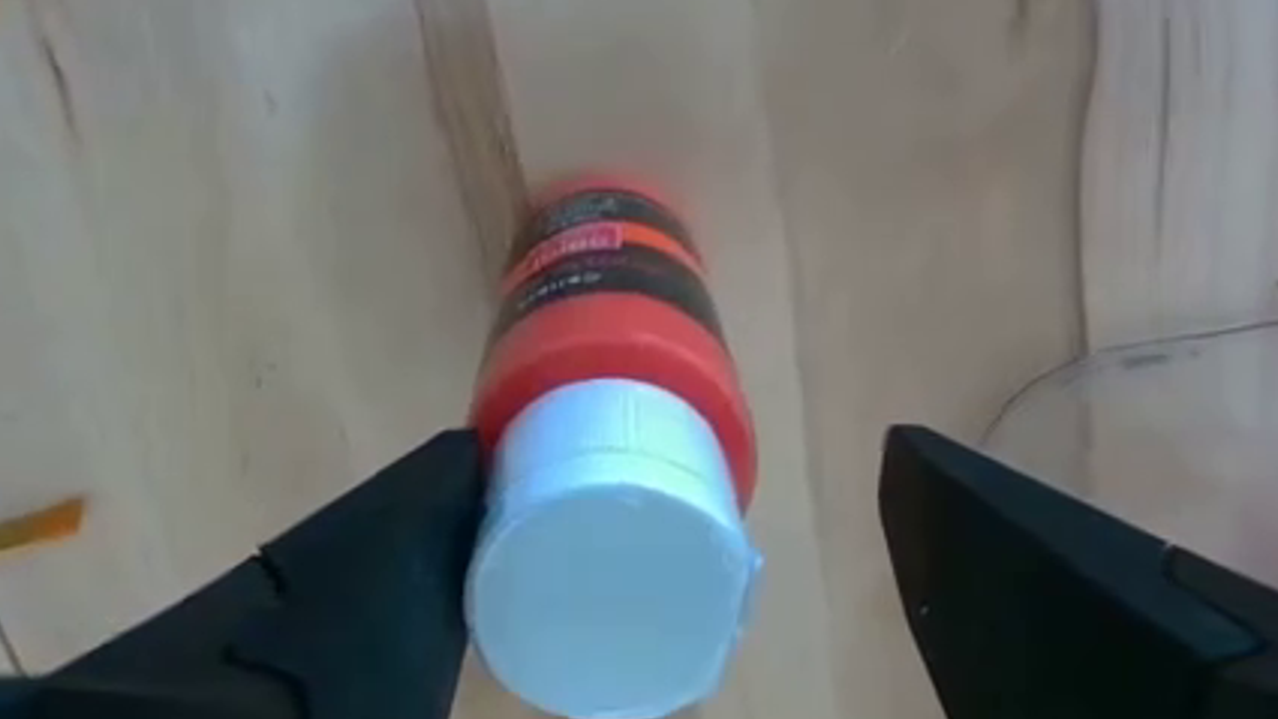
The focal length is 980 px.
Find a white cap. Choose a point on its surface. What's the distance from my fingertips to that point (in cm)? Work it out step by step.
Where the fingertips would meet: at (707, 476), depth ≈ 10.9 cm
White cap: at (611, 573), depth ≈ 8.6 cm
Forward = object depth - fingertip depth = 8.6 - 10.9 = -2.3 cm
Right of the fingertips ≈ -1.1 cm
Down from the fingertips ≈ 0.5 cm
Straight-line distance = sqrt(forward^2 + right^2 + down^2) = sqrt((-2.3)^2 + (-1.1)^2 + 0.5^2) = 2.6 cm
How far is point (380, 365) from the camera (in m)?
0.187
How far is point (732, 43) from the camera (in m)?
0.167
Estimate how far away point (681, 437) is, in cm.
9.5
